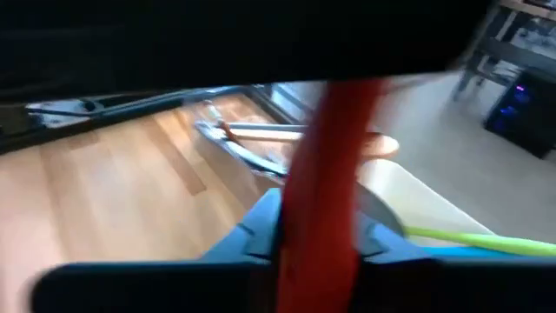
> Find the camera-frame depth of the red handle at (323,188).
0.065 meters.
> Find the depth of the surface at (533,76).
1.949 meters.
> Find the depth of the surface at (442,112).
2.442 meters.
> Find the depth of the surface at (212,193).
0.384 meters.
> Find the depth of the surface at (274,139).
0.390 meters.
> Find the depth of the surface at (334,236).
0.067 meters.
